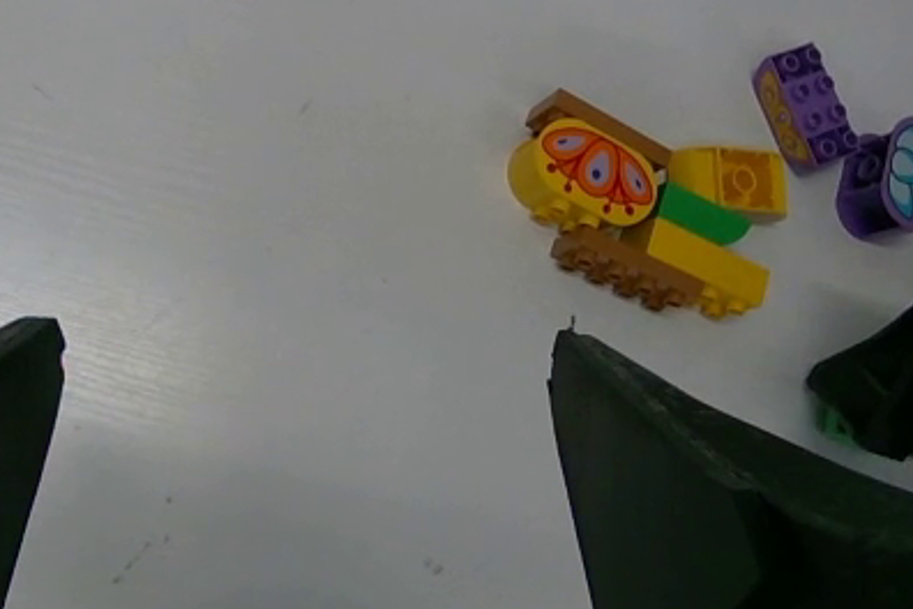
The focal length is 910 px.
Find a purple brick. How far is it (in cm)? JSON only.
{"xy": [805, 111], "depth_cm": 46.2}
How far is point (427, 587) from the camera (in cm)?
39.1
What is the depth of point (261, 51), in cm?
41.8
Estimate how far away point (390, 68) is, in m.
0.432
